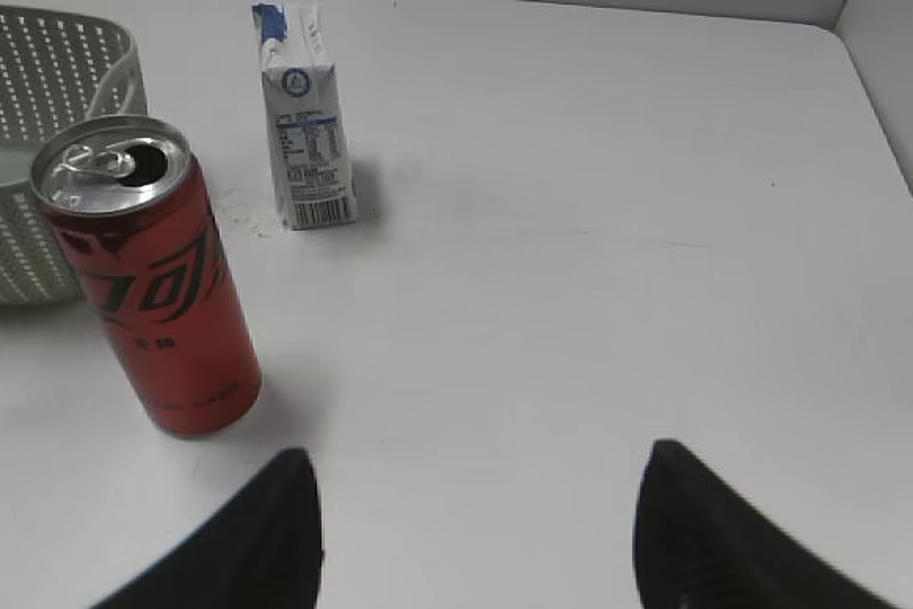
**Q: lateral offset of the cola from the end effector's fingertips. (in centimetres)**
left: 12.1

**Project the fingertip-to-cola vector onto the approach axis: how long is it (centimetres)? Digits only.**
17.4

